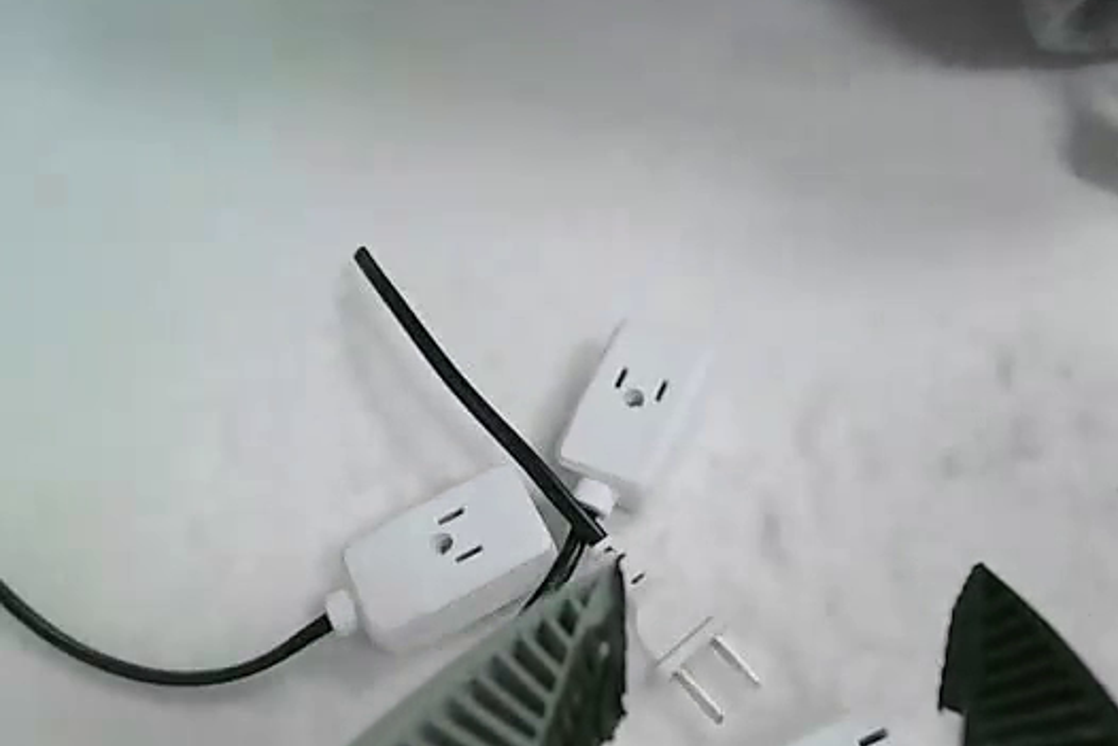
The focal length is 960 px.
The real-world width of the plug at (470,551) is close to 31 mm.
At full length, the plug at (470,551) measures close to 49 mm.
The plug at (470,551) sits 222 mm from the camera.
